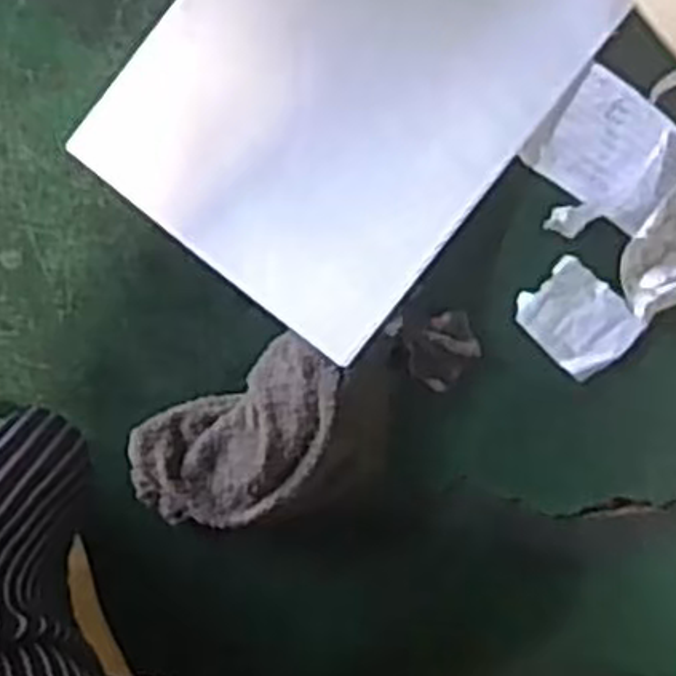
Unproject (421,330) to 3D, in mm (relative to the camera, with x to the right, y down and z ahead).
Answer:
(49, -4, 649)

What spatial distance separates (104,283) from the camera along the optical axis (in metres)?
0.627

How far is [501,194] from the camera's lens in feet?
2.149

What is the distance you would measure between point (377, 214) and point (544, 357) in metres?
0.138

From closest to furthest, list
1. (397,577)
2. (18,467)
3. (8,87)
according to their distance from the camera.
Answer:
(18,467)
(8,87)
(397,577)

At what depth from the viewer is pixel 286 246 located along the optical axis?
2.096ft

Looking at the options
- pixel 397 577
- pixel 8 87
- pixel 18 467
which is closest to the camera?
pixel 18 467

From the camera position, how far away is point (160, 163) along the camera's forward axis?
24.64 inches

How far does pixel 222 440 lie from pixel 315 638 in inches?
6.02

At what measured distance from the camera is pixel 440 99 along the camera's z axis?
0.645 metres

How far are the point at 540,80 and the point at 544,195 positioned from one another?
67 millimetres

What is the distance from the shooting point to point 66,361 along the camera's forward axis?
628mm

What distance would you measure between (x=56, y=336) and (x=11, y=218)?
0.074 meters

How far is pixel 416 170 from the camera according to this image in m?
0.645

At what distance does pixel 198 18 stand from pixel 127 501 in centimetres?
28.9

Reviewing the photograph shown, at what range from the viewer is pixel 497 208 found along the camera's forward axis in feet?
2.150

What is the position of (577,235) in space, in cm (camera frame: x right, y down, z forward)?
(14.4, -6.1, 66.7)

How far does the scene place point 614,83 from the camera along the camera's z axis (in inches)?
26.06

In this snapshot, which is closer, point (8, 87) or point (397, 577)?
point (8, 87)

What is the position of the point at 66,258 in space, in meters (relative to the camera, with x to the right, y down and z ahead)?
(-0.162, -0.047, 0.623)

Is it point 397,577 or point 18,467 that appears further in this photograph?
point 397,577

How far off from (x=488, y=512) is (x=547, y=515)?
0.041 m

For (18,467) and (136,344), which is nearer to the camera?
(18,467)
